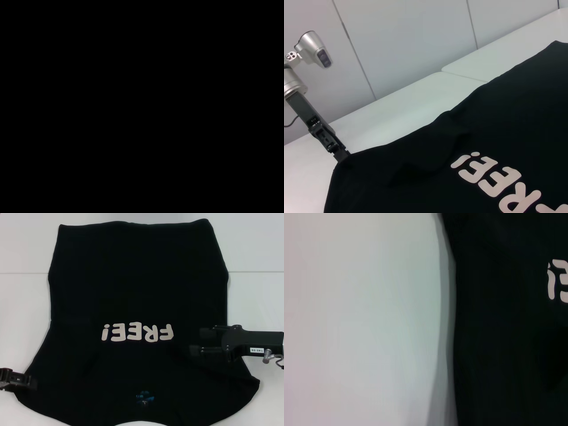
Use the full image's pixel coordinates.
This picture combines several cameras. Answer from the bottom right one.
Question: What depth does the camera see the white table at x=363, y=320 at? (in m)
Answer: approx. 0.182 m

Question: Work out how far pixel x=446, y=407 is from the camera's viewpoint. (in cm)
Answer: approx. 20.0 cm

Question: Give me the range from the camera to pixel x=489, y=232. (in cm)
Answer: approx. 24.8 cm

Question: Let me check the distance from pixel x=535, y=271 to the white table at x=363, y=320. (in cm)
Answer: approx. 19.5 cm

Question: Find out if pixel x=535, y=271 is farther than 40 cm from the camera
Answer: no

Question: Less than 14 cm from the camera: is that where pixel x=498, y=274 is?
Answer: no

